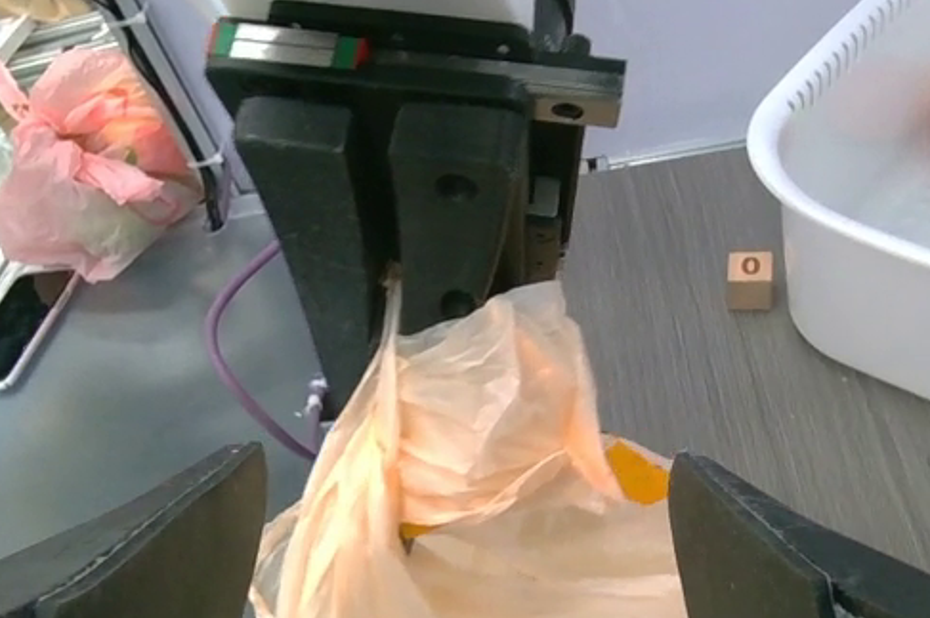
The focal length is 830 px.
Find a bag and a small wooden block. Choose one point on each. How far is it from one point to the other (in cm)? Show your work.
Bag: at (98, 187), depth ≈ 74.8 cm
Small wooden block: at (749, 273), depth ≈ 57.9 cm
Gap across the image ≈ 54.5 cm
Depth gap = 74.8 - 57.9 = 16.9 cm
Total distance = √(gap across the image² + depth gap²) = √(54.5² + 16.9²) = 57.1 cm
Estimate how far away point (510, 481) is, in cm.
17.1
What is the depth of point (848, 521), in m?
0.471
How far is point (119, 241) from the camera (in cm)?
77.6
